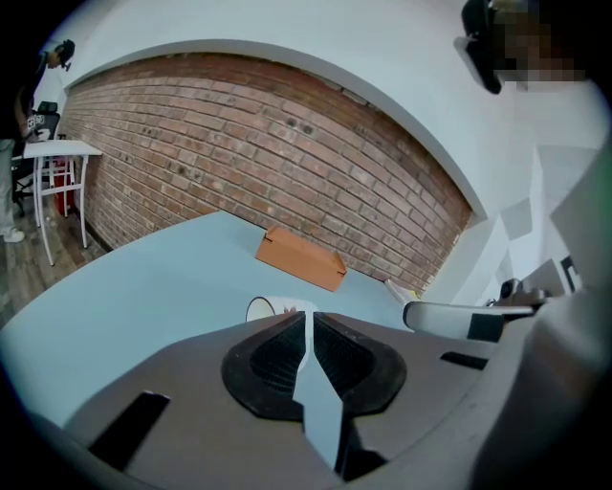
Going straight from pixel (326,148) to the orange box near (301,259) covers 0.44m.
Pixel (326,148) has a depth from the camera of 0.50m.
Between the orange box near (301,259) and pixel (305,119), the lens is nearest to the orange box near (301,259).
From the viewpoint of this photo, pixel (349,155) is 0.51m away.
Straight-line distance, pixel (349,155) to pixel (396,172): 0.23m.
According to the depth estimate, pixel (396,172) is 0.54m from the camera.
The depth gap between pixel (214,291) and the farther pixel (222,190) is 0.31m.
